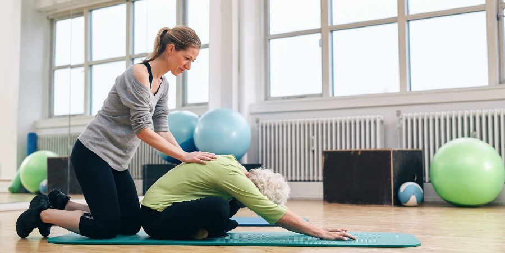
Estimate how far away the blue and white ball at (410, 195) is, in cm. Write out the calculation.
Opposite edges: (397, 194), (423, 194)
Actual span ≈ 22.8 cm
Span in pixels = 423 - 397 = 26 px
Focal length ≈ 520 px
Depth = focal length * actual span / span in pixels = 520 * 22.8 / 26 = 456.0 cm
